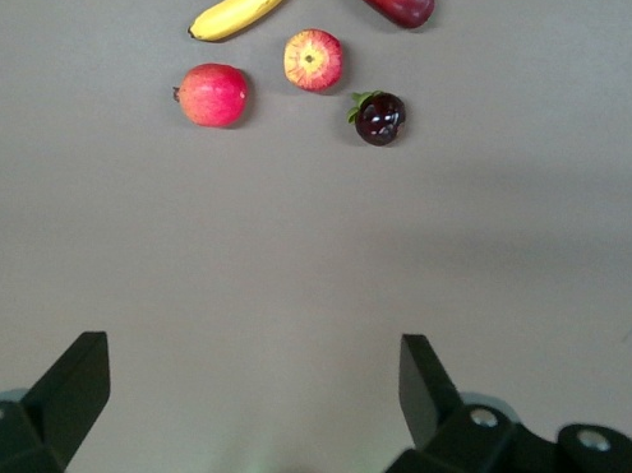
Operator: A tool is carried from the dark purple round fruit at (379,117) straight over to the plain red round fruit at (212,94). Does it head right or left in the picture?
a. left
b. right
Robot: a. left
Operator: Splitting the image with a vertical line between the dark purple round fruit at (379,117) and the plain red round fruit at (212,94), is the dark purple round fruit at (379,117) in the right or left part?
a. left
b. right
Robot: b. right
